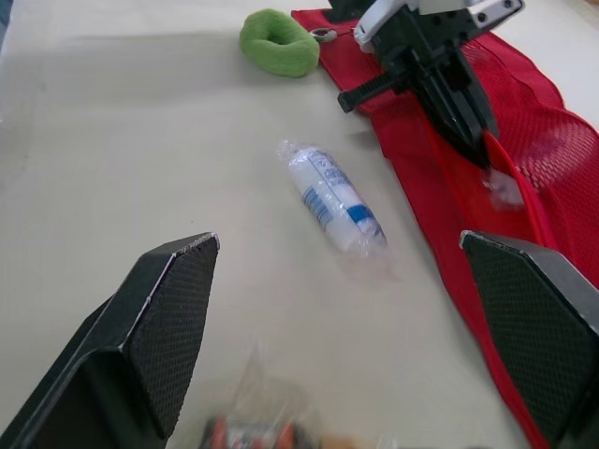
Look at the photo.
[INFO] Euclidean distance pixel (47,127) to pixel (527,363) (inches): 11.1
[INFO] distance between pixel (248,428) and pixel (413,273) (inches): 4.7
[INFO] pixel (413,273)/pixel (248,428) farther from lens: pixel (413,273)
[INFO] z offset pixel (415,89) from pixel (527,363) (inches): 6.3
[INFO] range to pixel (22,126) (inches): 9.2
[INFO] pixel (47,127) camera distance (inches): 9.2
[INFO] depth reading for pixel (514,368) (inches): 3.0
